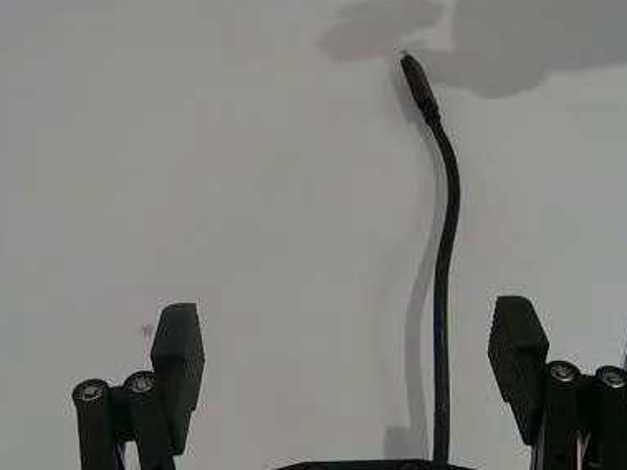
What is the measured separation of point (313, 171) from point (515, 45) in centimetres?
13.5

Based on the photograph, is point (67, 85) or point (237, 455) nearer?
point (237, 455)

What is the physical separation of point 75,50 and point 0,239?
0.160m

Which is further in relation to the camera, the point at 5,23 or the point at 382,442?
the point at 5,23

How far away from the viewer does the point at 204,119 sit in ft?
1.302

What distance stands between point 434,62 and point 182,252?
0.180 meters

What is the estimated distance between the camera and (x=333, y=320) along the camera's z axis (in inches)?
11.86

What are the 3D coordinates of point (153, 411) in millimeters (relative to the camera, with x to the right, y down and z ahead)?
(-35, 38, 140)

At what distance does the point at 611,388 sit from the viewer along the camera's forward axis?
14.1cm

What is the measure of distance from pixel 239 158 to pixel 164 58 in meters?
0.113

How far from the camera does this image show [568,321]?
10.47 inches

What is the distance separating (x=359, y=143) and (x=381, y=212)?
0.050 m

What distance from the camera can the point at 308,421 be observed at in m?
0.276

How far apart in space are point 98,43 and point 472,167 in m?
0.283

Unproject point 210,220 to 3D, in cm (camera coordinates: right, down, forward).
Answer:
(-5.4, -0.7, 35.0)

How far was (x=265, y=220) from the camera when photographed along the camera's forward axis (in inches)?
13.53

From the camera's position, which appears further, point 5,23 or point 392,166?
point 5,23

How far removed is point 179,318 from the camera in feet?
0.529

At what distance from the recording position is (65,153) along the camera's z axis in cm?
40.1

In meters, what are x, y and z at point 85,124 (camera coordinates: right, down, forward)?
(-0.142, -0.068, 0.414)

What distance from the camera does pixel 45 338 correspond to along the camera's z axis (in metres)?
0.331
